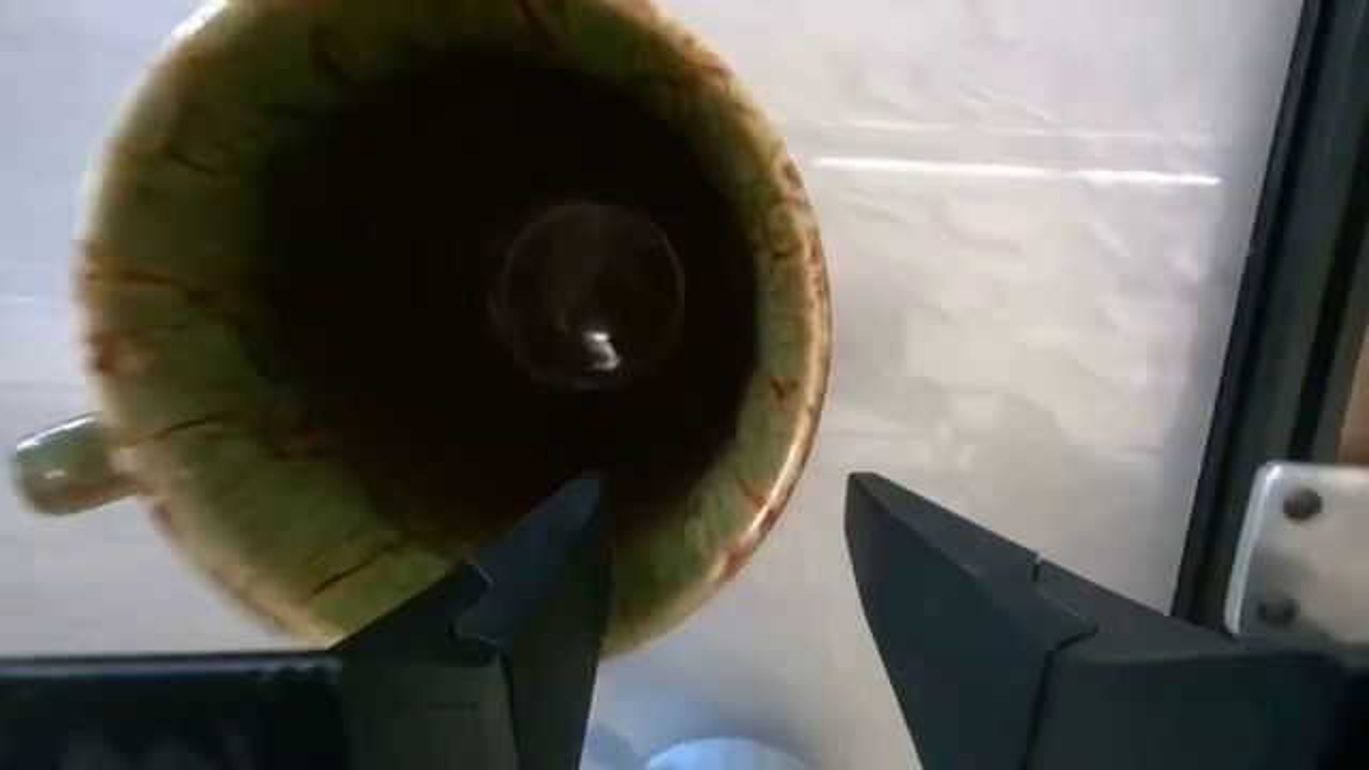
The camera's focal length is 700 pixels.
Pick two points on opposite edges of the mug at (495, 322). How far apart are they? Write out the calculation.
Actual span: about 9.4 cm
Edges: (80, 310), (828, 332)
Apparent span = sqrt((828 - 80)^2 + (332 - 310)^2) = 748 px
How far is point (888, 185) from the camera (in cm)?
19.6
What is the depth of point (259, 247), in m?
0.110
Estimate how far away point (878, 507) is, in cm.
9.7
